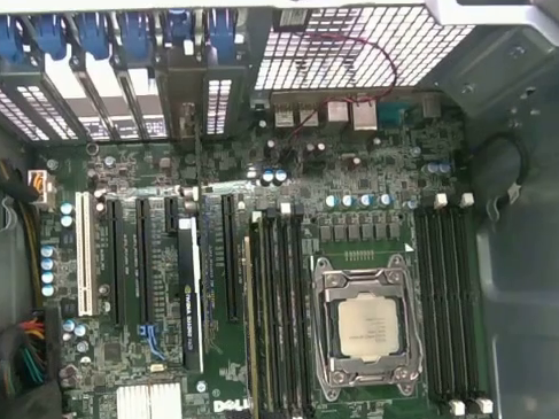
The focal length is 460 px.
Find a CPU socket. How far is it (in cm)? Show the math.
Location: (364, 325)
Edge pixels: (362, 270), (370, 385)
Size in the image = √((370 − 362)² + (385 − 270)²) = 115 px
True size ≈ 8.2 cm
Depth = focal length × true size ÷ size in the image = 460 × 8.2 ÷ 115 = 32.8 cm
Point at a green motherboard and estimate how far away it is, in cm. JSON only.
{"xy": [148, 185], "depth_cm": 33.2}
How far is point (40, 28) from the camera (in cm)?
20.7
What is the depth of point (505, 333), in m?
0.316
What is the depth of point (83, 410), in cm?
31.8
